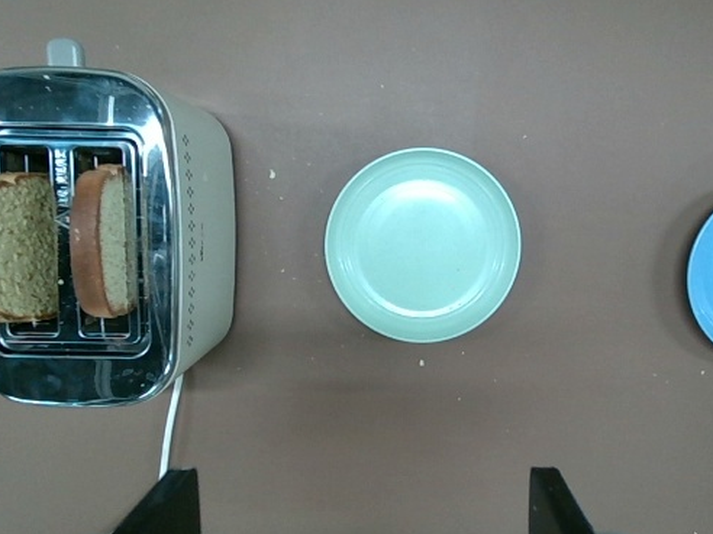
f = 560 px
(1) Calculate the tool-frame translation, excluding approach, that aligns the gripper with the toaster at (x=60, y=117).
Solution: Left 22.9 centimeters and up 14.7 centimeters.
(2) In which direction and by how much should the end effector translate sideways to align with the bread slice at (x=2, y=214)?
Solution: Left 26.0 centimeters.
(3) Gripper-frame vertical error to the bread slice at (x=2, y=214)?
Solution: Up 7.9 centimeters.
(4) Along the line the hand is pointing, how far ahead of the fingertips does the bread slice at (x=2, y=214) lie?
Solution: 21.9 centimeters.
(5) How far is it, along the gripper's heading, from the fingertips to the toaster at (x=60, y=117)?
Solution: 23.9 centimeters.
